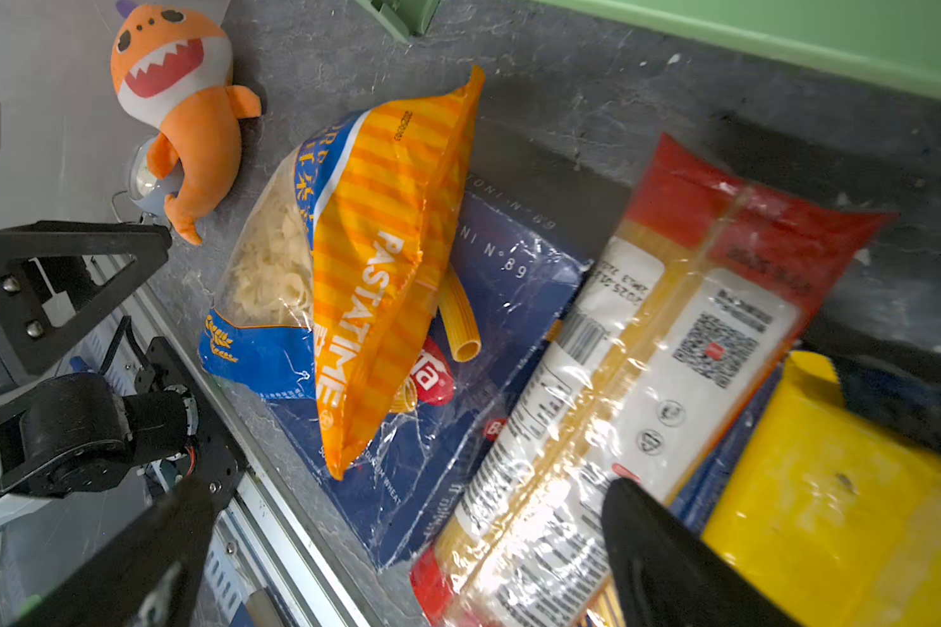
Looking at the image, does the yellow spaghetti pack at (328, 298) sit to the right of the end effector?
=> No.
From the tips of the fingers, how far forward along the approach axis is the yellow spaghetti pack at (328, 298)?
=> Roughly 10.4 centimeters.
